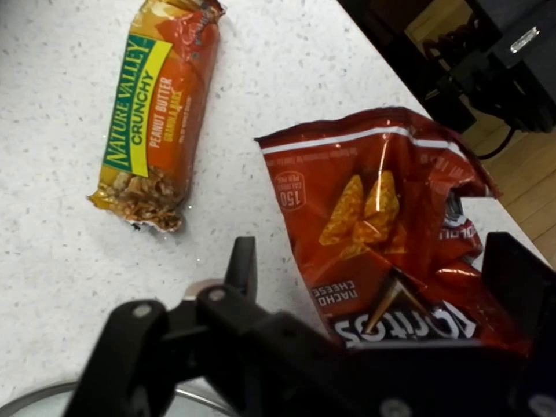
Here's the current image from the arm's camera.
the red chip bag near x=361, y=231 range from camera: 18 centimeters.
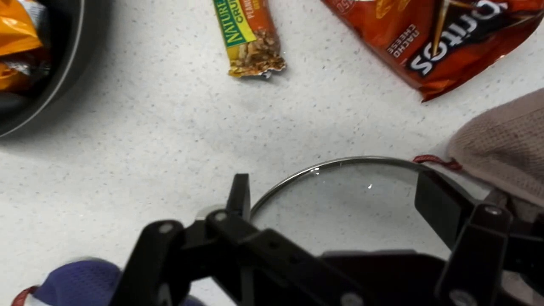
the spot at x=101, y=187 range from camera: 32 centimeters.
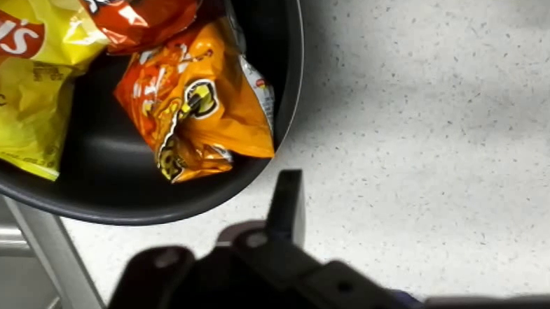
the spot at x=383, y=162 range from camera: 35 centimeters.
